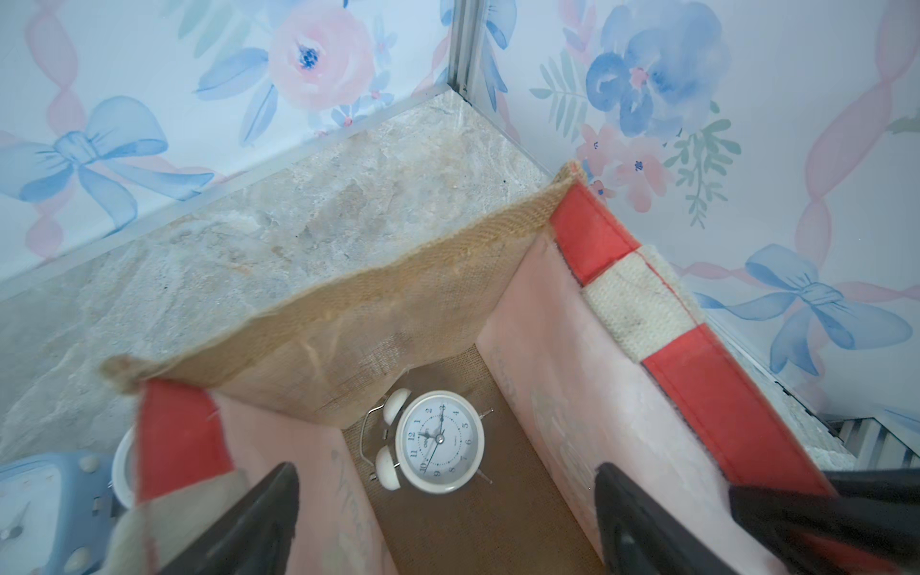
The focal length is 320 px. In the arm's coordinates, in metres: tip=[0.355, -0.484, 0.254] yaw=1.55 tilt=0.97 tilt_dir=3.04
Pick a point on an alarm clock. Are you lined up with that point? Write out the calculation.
Alarm clock: at (440, 440)
Where the gripper would land, going straight down: (425, 476)
Error right in the picture ≈ 0.010 m
Error up in the picture ≈ 0.025 m
Picture right, in the arm's axes = (cos(yaw), sin(yaw)) = (cos(1.55), sin(1.55)) = (0.021, 1.000)
Picture up, in the arm's axes = (-sin(yaw), cos(yaw)) = (-1.000, 0.021)
Move = error right × picture right + error up × picture up = 0.010 × (0.021, 1.000) + 0.025 × (-1.000, 0.021) = (-0.025, 0.011) m
Target = tip + move = (0.355, -0.484) + (-0.025, 0.011) = (0.330, -0.473) m
Distance to move = √((-0.025)² + 0.011²) = 0.027 m
Lined up (within 0.02 m)? 0.027 ≥ 0.02, so no
